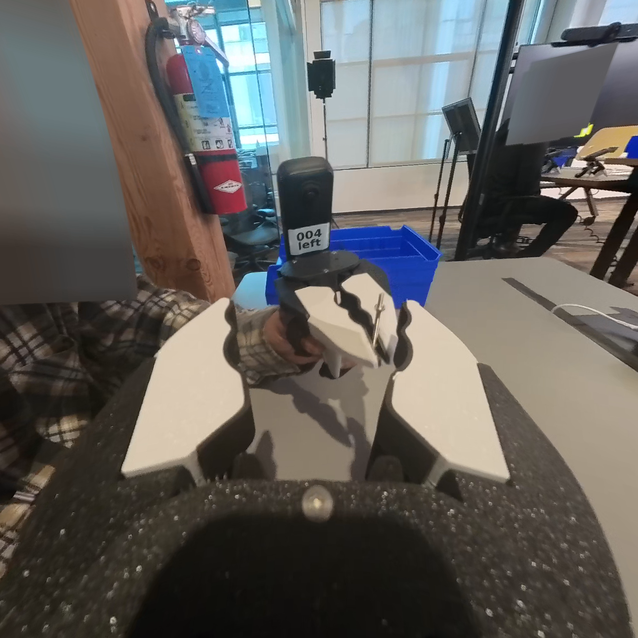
Work out how far the desk at column 517, row 345 is from the camera's viewpoint. Somewhere near 0.383m.
What's the depth of the surface at column 463, row 231 in this frame? Somewhere near 1.187m.
Tell me which of the surface at column 596, row 430 and the blue bin at column 407, row 262 is more distant from the lens. The more distant is the blue bin at column 407, row 262.
I want to know how far the surface at column 12, row 454 is from the camera. It's about 0.254m away.
Depth check: which is nearer the camera, the surface at column 12, row 321 or the surface at column 381, row 291? The surface at column 381, row 291 is closer to the camera.
